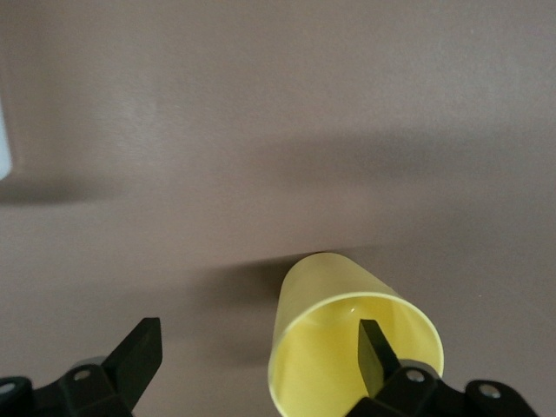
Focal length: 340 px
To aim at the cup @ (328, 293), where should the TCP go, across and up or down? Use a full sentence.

Lining up the fingers on the cup @ (328, 293) means moving them 3.1 cm right and 2.9 cm up.

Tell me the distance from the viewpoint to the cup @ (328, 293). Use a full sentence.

The z-distance from the camera to the cup @ (328, 293) is 14.6 cm.

